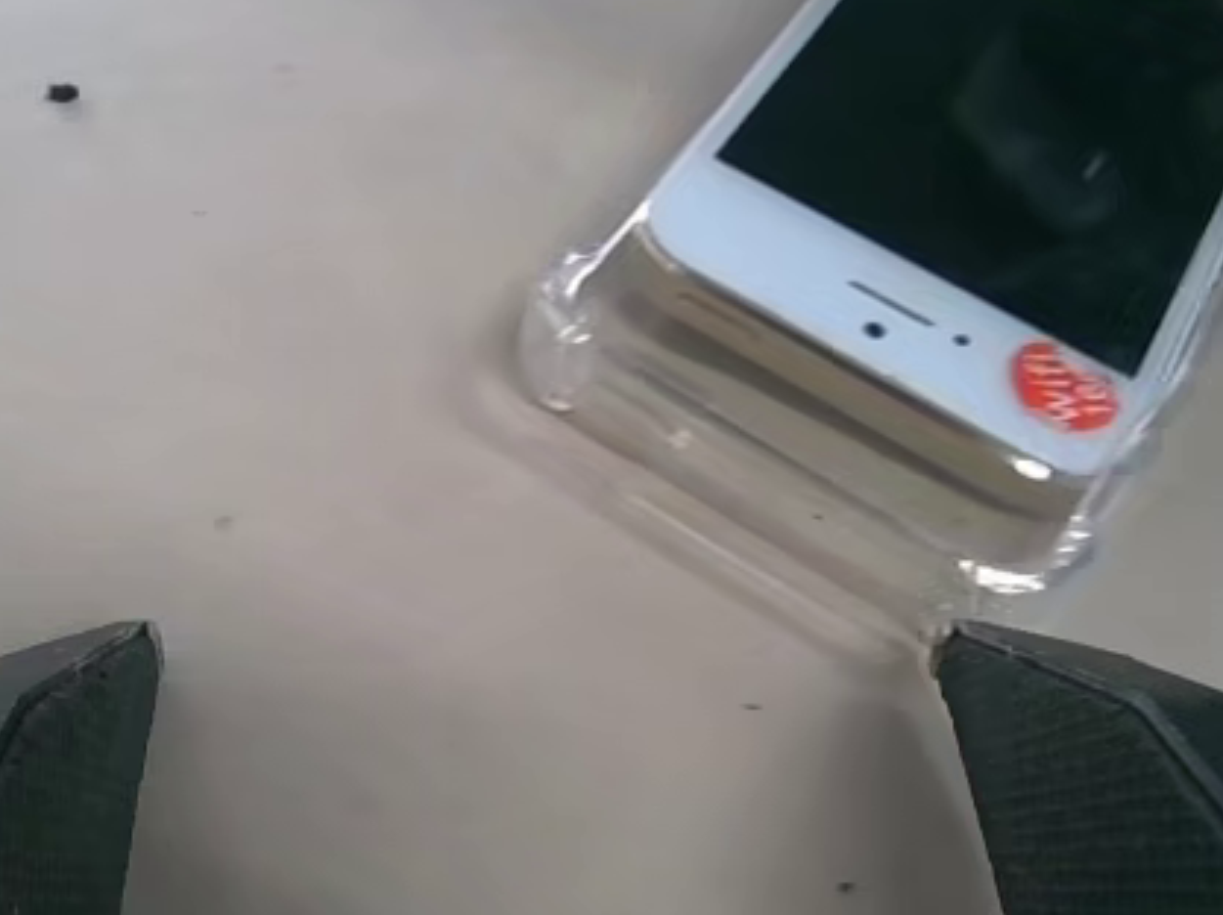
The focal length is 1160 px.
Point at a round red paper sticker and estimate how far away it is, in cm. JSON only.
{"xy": [1066, 394], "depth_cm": 11.3}
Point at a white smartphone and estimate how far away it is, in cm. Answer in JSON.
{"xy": [960, 227], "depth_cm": 12.3}
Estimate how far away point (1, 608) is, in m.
0.107
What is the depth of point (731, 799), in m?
0.105
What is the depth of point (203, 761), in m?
0.102
